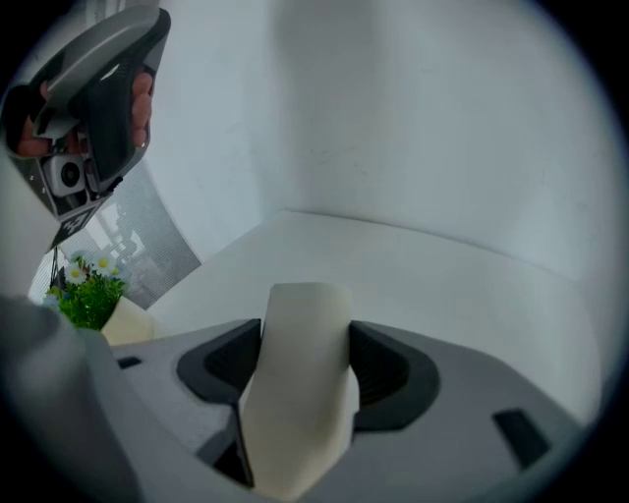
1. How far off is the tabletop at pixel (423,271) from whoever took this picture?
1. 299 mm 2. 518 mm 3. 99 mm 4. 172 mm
4
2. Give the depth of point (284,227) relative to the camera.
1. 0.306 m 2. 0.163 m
1
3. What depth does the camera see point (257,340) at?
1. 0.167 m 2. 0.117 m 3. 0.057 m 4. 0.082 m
4
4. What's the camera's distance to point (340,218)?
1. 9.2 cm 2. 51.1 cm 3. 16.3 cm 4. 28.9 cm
4
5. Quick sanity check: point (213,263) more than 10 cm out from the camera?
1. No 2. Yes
2
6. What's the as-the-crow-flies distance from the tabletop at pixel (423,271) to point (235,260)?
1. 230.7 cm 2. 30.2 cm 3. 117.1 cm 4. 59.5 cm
2
